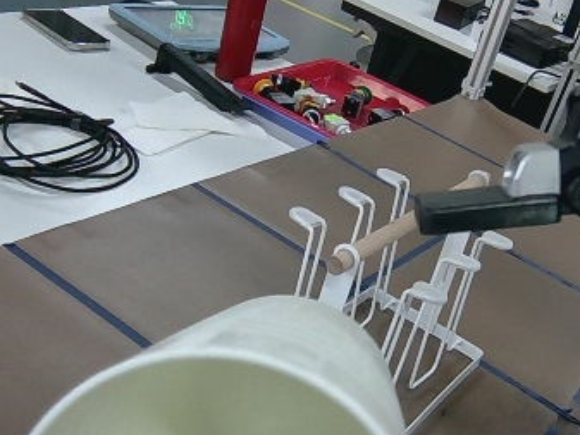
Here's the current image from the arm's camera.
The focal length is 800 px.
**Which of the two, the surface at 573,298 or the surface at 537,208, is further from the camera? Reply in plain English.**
Of the surface at 573,298 and the surface at 537,208, the more distant from the viewpoint is the surface at 573,298.

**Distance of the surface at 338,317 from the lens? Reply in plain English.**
The estimated depth of the surface at 338,317 from the camera is 8.3 in.

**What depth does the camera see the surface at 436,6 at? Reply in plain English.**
The picture puts the surface at 436,6 at a depth of 92.4 in.

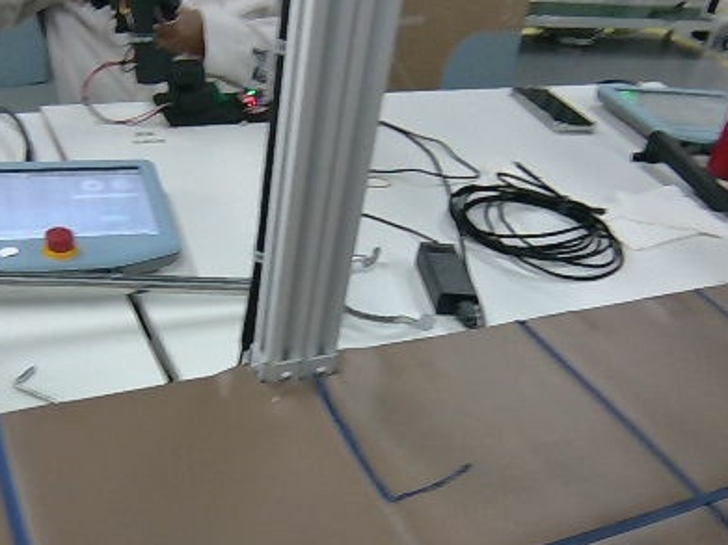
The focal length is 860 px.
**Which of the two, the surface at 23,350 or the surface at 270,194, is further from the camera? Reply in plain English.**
Of the surface at 23,350 and the surface at 270,194, the more distant from the viewpoint is the surface at 23,350.

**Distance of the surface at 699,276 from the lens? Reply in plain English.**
The estimated depth of the surface at 699,276 from the camera is 44.5 in.

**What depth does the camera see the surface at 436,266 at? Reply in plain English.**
The picture puts the surface at 436,266 at a depth of 38.4 in.

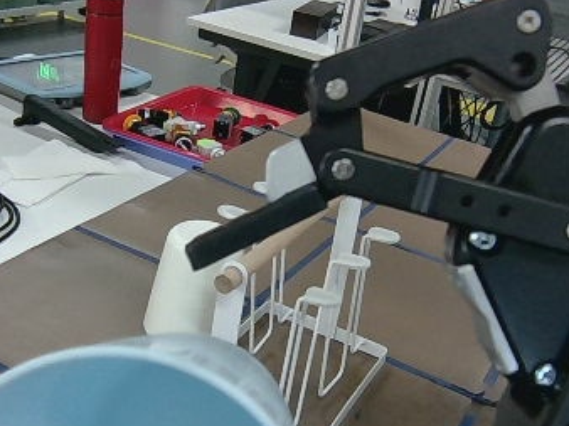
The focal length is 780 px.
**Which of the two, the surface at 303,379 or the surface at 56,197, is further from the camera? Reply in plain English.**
Of the surface at 303,379 and the surface at 56,197, the more distant from the viewpoint is the surface at 56,197.

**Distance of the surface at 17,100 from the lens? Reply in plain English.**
The estimated depth of the surface at 17,100 from the camera is 55.4 in.

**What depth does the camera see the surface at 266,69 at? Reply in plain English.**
The picture puts the surface at 266,69 at a depth of 87.0 in.

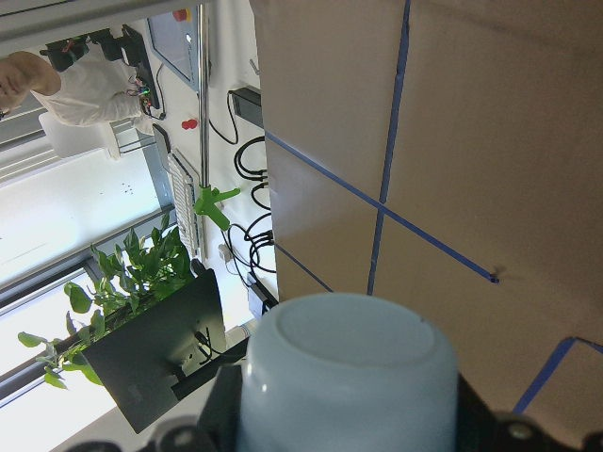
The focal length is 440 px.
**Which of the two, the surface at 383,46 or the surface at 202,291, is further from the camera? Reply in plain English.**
Of the surface at 383,46 and the surface at 202,291, the more distant from the viewpoint is the surface at 202,291.

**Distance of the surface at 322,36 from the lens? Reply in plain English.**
The estimated depth of the surface at 322,36 from the camera is 19.0 in.

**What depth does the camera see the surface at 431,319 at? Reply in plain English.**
The picture puts the surface at 431,319 at a depth of 22.4 in.

